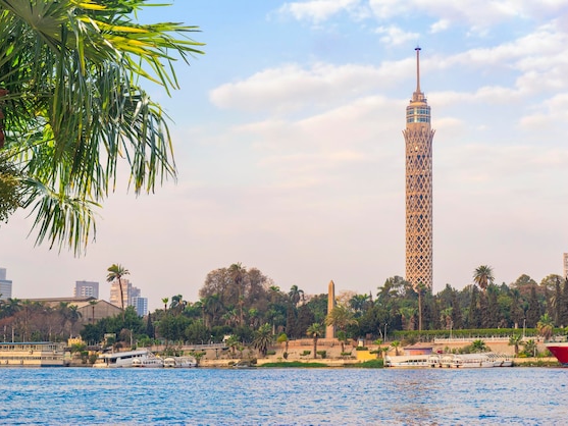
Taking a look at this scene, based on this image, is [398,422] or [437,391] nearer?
[398,422]

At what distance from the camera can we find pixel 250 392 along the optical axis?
76785mm

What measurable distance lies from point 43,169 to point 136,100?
7.66 feet

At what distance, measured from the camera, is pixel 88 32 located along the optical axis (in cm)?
868

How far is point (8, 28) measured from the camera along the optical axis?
8.64 m

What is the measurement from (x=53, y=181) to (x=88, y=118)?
2.32 meters

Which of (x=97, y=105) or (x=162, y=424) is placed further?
(x=162, y=424)

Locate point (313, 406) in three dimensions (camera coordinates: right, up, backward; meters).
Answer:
(1.92, -12.59, -58.12)

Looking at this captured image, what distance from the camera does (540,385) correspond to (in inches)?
3086

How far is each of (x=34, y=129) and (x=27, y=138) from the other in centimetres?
15

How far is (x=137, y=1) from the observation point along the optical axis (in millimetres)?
9967

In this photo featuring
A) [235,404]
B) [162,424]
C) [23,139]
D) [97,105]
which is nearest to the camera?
[97,105]

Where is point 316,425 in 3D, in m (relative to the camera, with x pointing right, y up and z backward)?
(1.61, -10.50, -44.08)

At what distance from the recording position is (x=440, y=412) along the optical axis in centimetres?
5267

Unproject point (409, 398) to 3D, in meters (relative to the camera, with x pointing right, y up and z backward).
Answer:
(9.16, -13.59, -65.23)

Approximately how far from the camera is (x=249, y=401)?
6548 cm

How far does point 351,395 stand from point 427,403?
9841 millimetres

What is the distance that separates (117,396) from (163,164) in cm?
6547

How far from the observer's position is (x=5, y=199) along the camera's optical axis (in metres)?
10.8

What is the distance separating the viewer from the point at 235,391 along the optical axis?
3109 inches

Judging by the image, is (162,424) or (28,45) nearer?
(28,45)

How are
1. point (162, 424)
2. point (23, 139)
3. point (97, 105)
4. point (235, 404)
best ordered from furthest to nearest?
point (235, 404), point (162, 424), point (23, 139), point (97, 105)

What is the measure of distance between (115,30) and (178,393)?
233 feet
